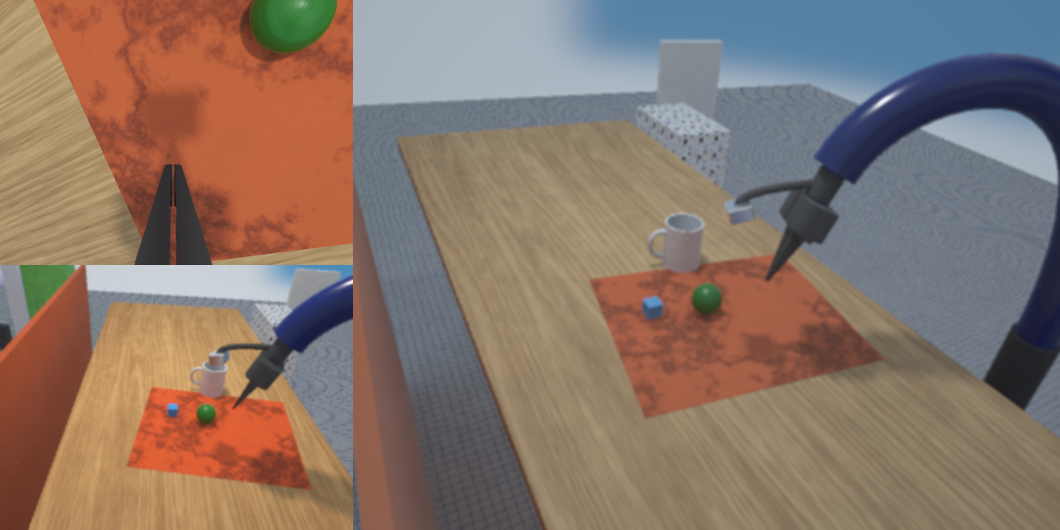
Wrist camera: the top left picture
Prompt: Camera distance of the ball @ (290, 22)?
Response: roughly 5.7in

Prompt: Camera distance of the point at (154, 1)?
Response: roughly 7.9in

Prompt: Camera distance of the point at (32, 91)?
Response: roughly 9.8in

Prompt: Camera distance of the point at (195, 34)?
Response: roughly 8.1in

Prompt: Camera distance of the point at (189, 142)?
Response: roughly 9.5in

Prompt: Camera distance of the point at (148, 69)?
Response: roughly 8.7in

